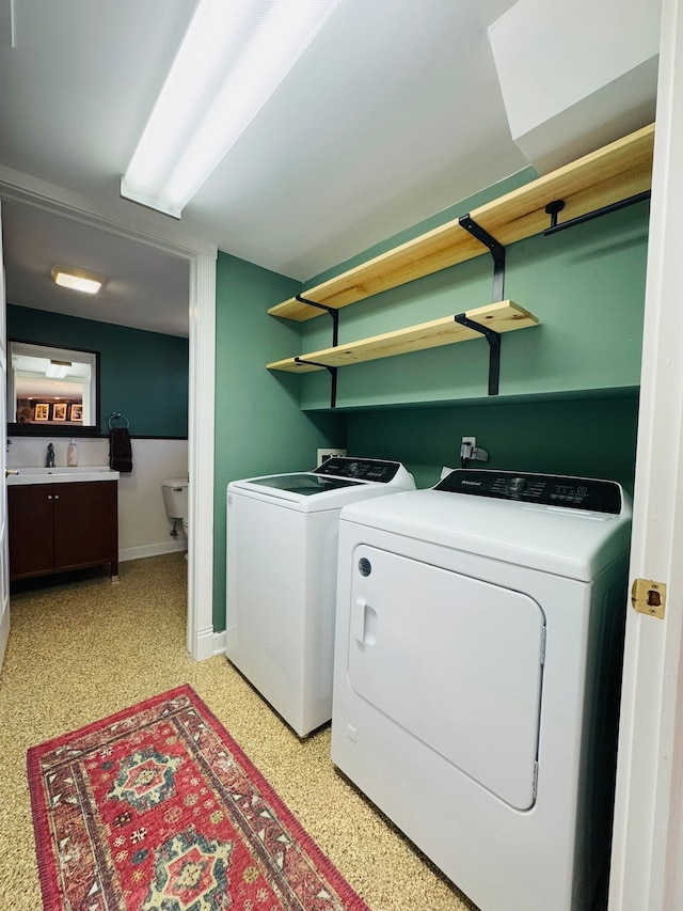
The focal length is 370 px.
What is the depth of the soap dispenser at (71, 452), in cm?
326.6
